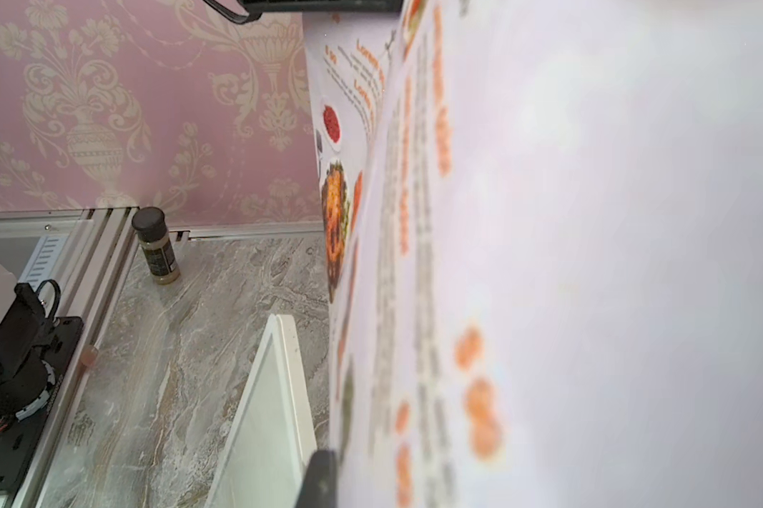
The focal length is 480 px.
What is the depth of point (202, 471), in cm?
50.0
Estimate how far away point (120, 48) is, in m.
0.649
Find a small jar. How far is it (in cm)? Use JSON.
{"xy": [150, 222], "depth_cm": 63.4}
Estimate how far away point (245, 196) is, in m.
0.804
